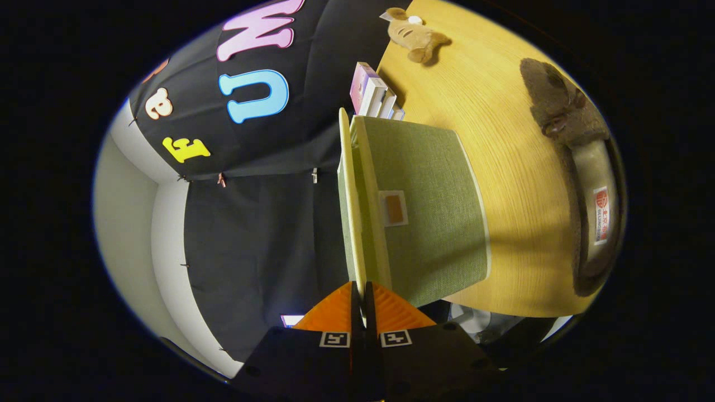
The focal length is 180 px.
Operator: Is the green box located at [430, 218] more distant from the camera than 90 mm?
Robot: Yes.
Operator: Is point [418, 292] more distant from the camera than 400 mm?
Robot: No.
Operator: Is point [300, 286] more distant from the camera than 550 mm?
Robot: Yes.
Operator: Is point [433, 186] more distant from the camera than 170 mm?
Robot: Yes.
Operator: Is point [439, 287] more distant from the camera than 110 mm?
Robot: Yes.
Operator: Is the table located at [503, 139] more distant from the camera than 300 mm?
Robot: No.
